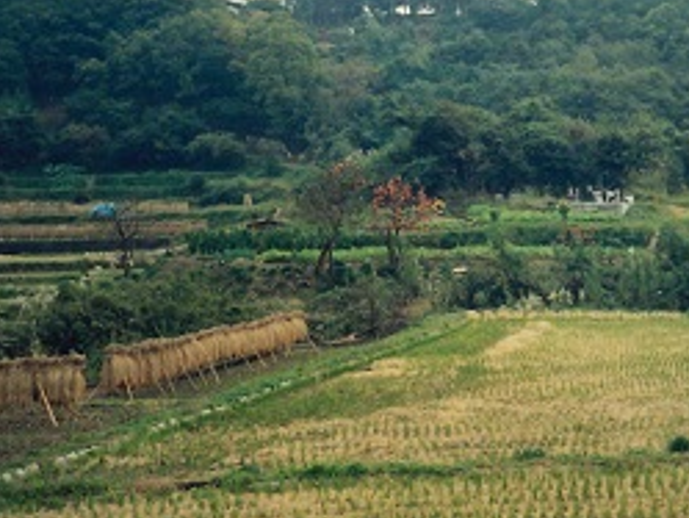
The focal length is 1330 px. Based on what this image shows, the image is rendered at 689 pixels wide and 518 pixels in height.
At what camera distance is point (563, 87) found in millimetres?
74789

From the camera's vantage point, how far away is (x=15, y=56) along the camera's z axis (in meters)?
66.2

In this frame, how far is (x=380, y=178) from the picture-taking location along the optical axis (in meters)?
54.7

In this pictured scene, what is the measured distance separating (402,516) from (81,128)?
46.6m

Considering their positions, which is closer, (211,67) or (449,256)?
(449,256)

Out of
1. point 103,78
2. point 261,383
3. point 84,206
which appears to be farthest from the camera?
point 103,78

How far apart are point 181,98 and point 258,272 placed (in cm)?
2512

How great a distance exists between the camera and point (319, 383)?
1016 inches

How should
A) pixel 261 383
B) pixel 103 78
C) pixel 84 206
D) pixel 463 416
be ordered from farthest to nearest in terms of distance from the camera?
pixel 103 78 > pixel 84 206 > pixel 261 383 > pixel 463 416

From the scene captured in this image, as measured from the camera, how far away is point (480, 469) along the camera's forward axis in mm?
16619

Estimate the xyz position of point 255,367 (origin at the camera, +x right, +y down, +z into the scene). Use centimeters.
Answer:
(-187, 232, 2941)

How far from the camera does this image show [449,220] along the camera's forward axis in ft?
166

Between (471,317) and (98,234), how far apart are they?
14666 millimetres

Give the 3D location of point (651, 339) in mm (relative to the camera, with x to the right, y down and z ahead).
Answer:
(7249, 1926, 30967)

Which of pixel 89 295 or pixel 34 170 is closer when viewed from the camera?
pixel 89 295

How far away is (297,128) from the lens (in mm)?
67225

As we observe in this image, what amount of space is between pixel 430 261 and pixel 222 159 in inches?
751

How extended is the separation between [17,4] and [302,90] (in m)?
15.7

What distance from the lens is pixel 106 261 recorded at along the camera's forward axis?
41298 millimetres

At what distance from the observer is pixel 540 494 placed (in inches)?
596

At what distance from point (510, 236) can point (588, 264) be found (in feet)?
19.0

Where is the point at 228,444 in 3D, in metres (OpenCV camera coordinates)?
(-1.61, 2.61, 19.38)

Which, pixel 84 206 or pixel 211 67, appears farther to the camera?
pixel 211 67
